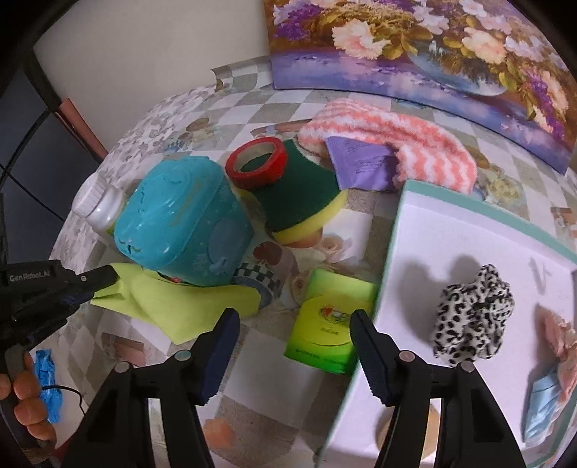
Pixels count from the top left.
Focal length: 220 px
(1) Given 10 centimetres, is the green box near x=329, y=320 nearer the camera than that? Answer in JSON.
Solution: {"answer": false}
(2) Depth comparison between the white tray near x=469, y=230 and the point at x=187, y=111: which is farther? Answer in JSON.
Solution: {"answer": "point at x=187, y=111"}
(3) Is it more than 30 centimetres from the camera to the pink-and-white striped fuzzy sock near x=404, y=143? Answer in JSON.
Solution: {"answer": false}
